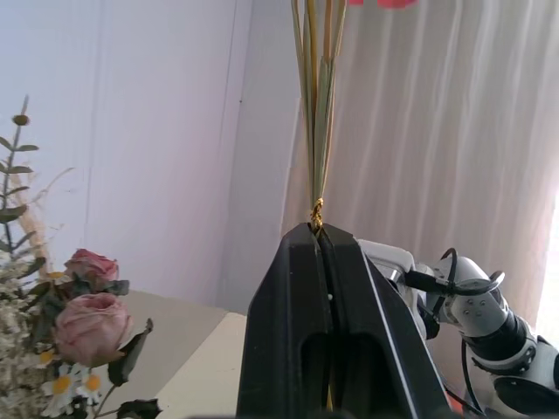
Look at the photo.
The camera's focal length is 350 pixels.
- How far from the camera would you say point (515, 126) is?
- 49.8 inches.
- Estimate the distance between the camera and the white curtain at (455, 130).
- 52.2 inches.
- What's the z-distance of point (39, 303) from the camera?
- 8.1 inches.
